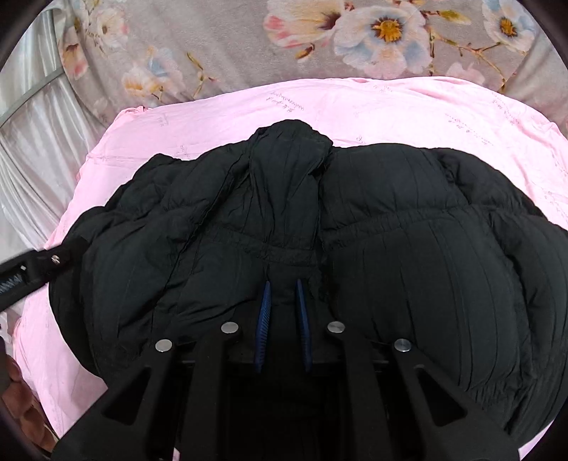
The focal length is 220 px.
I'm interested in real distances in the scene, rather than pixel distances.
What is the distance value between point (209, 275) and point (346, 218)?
8.2cm

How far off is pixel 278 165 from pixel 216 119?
1.192 ft

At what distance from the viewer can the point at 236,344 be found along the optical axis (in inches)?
2.71

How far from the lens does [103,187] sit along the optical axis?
1.305 feet

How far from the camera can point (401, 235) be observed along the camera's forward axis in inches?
4.04

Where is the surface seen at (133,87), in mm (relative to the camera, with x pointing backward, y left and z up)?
(-474, 497, 471)

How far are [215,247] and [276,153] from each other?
0.071 m

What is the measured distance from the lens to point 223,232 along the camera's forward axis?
0.421ft

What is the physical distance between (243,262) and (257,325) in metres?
0.046

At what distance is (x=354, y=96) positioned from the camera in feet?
1.071

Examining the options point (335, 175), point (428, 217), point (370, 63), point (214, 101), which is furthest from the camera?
point (214, 101)

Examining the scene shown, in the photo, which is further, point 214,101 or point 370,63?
point 214,101

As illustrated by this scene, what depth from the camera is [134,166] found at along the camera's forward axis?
1.320ft

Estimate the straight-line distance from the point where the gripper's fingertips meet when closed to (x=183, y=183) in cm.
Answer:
9.8

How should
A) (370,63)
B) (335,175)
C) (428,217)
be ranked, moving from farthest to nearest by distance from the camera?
(370,63) > (335,175) > (428,217)

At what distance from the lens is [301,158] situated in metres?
0.135

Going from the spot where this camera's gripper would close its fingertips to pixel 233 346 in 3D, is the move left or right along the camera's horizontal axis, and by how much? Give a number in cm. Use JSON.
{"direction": "left", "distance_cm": 1.9}

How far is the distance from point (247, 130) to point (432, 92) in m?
0.394

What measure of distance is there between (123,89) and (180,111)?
315mm

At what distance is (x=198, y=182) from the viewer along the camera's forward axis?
5.17 inches

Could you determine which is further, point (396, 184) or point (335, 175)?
point (335, 175)

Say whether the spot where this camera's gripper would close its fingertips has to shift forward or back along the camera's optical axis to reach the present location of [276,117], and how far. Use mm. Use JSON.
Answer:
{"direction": "forward", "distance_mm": 215}

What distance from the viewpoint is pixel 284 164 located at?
134 mm

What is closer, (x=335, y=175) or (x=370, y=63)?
(x=335, y=175)

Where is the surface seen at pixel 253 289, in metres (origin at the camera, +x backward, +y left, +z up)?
(-0.112, 0.016, -0.031)

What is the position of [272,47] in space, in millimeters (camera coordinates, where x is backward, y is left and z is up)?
(-357, 26, 406)

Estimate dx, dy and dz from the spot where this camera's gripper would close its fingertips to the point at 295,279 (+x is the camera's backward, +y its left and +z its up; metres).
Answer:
(0.009, -0.005, 0.009)
